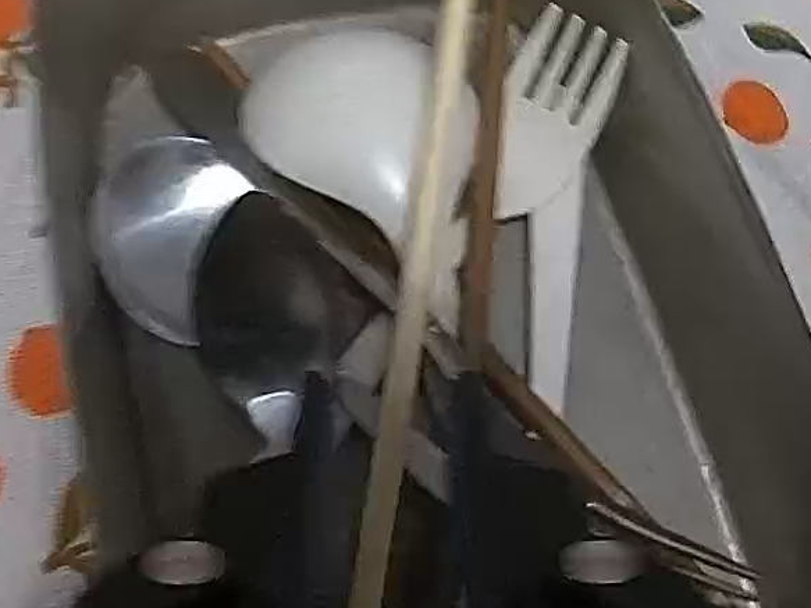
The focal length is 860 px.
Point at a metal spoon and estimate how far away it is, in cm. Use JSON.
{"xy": [173, 228], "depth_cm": 16.4}
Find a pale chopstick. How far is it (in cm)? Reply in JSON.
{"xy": [423, 242], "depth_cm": 16.1}
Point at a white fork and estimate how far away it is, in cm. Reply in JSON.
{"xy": [569, 89], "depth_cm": 19.0}
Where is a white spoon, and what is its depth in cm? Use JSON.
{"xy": [340, 103], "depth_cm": 18.1}
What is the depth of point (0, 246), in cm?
18.5
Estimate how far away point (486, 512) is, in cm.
8.6
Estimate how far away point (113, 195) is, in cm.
17.1
